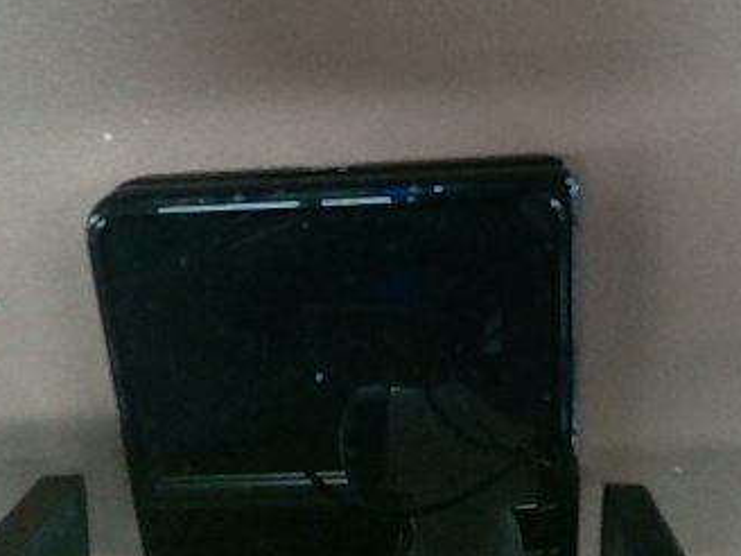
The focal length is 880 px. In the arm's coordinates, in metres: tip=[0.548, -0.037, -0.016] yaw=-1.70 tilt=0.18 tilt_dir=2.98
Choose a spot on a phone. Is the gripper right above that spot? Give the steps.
Phone: pixel (342, 344)
Where the gripper would land: (352, 502)
Error right in the image ≈ 0.002 m
Error up in the image ≈ 0.043 m
Image right, in the arm's axes = (cos(yaw), sin(yaw)) = (cos(-1.70), sin(-1.70)) = (-0.129, -0.992)
Image up, in the arm's axes = (-sin(yaw), cos(yaw)) = (0.992, -0.129)
Move = error right × image right + error up × image up = 0.002 × (-0.129, -0.992) + 0.043 × (0.992, -0.129) = (0.042, -0.008) m
Target = tip + move = (0.548, -0.037) + (0.042, -0.008) = (0.590, -0.045) m
Length of the move = √(0.042² + (-0.008)²) = 0.043 m
Lined up (within 0.02 m)? 0.043 ≥ 0.02, so no
